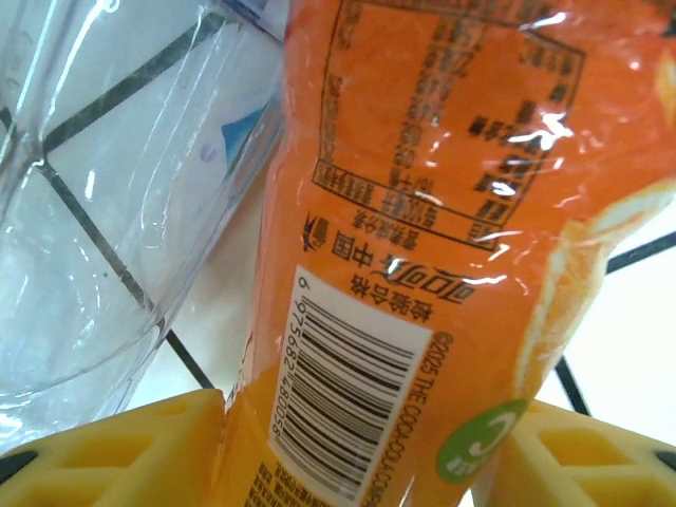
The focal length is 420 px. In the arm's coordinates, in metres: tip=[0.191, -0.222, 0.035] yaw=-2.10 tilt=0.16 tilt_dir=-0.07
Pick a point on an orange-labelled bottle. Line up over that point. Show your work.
Orange-labelled bottle: at (423, 264)
Going straight down, the gripper lands at: (348, 339)
Offset right in the image ≈ 0.012 m
Offset up in the image ≈ 0.045 m
Image right, in the arm's axes = (cos(yaw), sin(yaw)) = (cos(-2.10), sin(-2.10)) = (-0.505, -0.863)
Image up, in the arm's axes = (-sin(yaw), cos(yaw)) = (0.863, -0.505)
Move = offset right · image right + offset up · image up = 0.012 · (-0.505, -0.863) + 0.045 · (0.863, -0.505) = (0.033, -0.033) m
New position = tip + move = (0.191, -0.222) + (0.033, -0.033) = (0.224, -0.255) m
Distance to move = √(0.033² + (-0.033)²) = 0.047 m
Lined up to begin with (within 0.02 m)? 0.047 ≥ 0.02, so no
